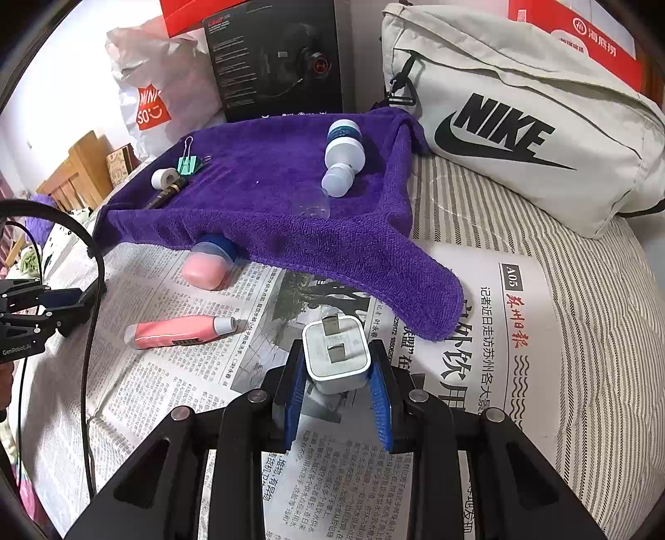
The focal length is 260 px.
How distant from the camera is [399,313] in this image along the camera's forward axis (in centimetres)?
13.4

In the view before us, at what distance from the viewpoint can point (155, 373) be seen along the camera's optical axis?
123 millimetres

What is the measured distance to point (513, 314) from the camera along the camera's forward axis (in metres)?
0.123

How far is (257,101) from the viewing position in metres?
0.313

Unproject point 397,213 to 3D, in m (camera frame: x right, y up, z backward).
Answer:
(0.032, 0.038, -0.133)

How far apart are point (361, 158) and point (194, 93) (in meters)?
0.331

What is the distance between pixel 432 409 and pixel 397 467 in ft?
0.148

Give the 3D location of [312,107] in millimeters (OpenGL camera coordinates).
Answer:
(-39, 259, -312)

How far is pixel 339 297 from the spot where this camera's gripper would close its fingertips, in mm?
34

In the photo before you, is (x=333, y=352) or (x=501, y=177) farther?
(x=501, y=177)

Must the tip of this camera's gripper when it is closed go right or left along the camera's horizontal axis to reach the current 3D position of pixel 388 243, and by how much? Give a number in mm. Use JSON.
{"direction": "right", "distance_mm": 22}

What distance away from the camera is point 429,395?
79mm

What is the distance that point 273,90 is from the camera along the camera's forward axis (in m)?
0.295

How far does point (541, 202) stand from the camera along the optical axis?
0.598 feet

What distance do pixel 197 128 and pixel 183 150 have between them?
0.253ft

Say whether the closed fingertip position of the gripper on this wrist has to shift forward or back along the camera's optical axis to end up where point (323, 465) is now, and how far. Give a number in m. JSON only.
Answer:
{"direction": "back", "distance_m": 0.036}

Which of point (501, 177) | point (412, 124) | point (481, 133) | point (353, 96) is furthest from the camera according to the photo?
point (353, 96)

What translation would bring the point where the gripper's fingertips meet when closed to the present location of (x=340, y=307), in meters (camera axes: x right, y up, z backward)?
(0.000, 0.023, -0.015)

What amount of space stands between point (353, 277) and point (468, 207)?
5.09 inches

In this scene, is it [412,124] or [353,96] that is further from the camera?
[353,96]

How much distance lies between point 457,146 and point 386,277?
0.184 m

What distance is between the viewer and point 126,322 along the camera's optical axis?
0.483ft

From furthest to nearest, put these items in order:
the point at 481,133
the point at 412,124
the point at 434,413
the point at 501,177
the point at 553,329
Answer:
the point at 412,124, the point at 501,177, the point at 481,133, the point at 553,329, the point at 434,413

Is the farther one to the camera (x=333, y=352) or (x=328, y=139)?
(x=328, y=139)

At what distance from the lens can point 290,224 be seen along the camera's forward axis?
0.446 feet

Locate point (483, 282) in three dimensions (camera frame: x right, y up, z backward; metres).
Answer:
(0.088, 0.001, -0.139)

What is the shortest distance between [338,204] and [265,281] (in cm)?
8.4
